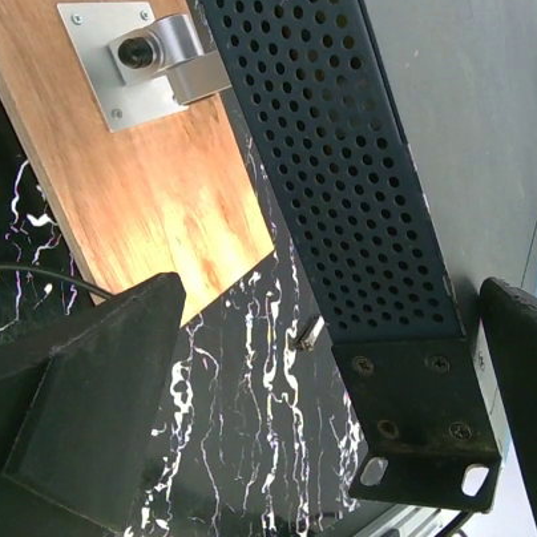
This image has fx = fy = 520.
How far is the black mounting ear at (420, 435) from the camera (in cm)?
14.1
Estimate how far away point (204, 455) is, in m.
0.460
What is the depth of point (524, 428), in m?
0.114
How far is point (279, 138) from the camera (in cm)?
13.6
